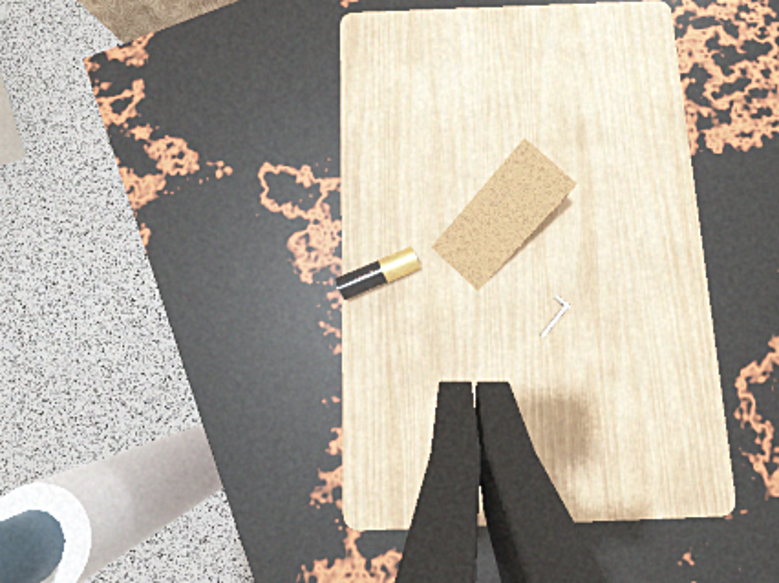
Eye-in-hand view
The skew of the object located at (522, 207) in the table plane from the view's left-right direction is 46°.
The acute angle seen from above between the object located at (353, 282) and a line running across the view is 23°.
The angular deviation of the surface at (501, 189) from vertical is 64°.
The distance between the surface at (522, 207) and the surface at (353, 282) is 0.15 m.
